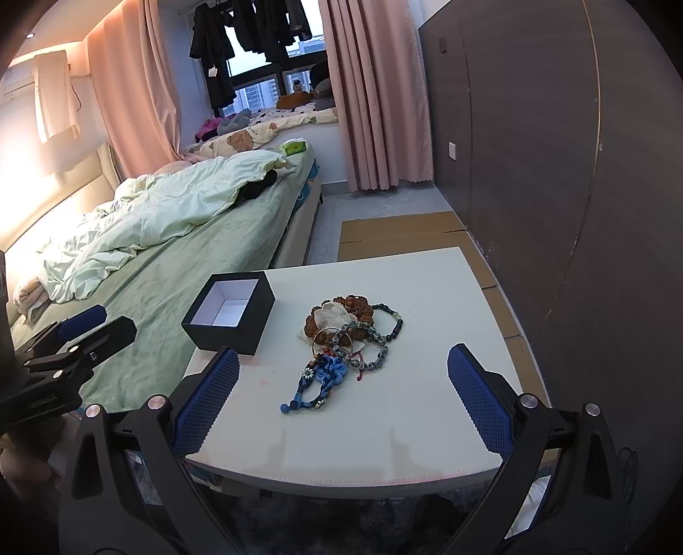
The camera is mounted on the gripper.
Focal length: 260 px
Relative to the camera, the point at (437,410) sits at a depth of 23.7 cm.
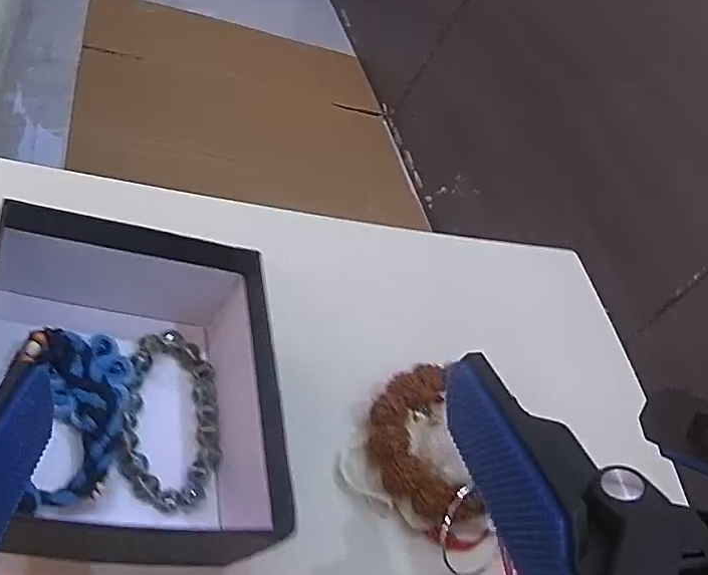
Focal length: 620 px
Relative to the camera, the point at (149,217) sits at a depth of 30.6 cm.
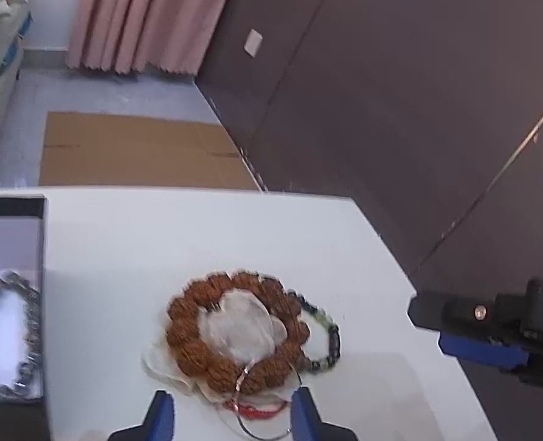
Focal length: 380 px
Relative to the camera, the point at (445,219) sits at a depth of 69.6 cm.
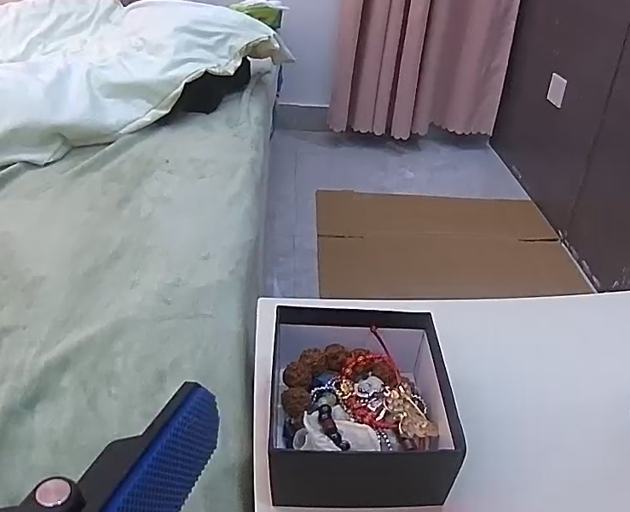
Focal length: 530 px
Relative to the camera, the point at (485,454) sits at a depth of 31.8 cm.
